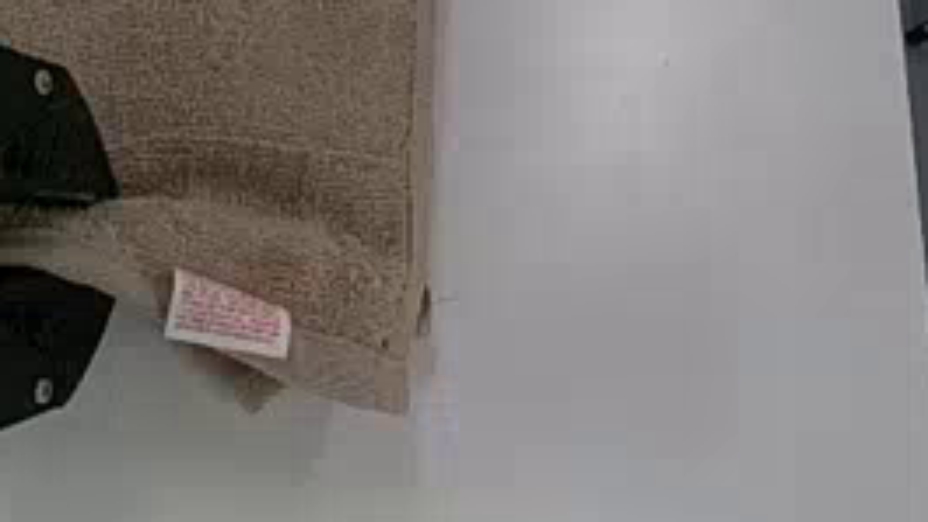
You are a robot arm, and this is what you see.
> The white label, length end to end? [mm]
29
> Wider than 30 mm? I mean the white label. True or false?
False
